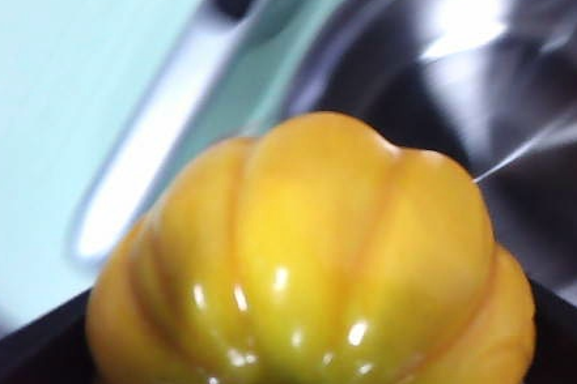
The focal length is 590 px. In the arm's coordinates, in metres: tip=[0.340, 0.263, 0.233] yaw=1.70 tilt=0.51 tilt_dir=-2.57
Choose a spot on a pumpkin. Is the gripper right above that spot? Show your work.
Pumpkin: pixel (313, 295)
Spot straight below the gripper: (316, 297)
Offset right in the picture ≈ 0.009 m
Offset up in the picture ≈ 0.007 m
Picture right, in the arm's axes = (cos(yaw), sin(yaw)) = (cos(1.70), sin(1.70)) = (-0.129, 0.992)
Picture up, in the arm's axes = (-sin(yaw), cos(yaw)) = (-0.992, -0.129)
Move = offset right × picture right + offset up × picture up = 0.009 × (-0.129, 0.992) + 0.007 × (-0.992, -0.129) = (-0.008, 0.008) m
Goal = tip + move = (0.340, 0.263) + (-0.008, 0.008) = (0.332, 0.271) m
Length of the move = √((-0.008)² + 0.008²) = 0.011 m
Lined up (within 0.02 m)? 0.011 < 0.02, so yes
